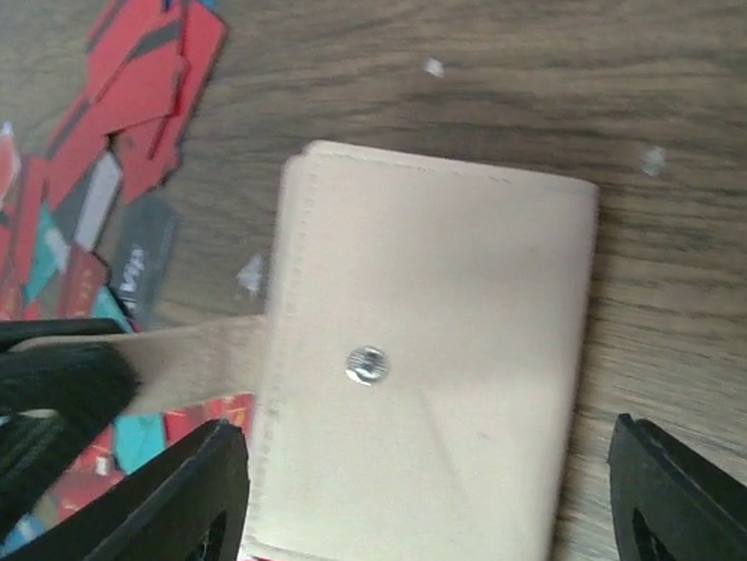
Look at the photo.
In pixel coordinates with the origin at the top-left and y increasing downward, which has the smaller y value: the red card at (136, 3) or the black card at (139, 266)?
the red card

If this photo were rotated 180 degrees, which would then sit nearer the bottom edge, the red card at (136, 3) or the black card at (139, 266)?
the red card

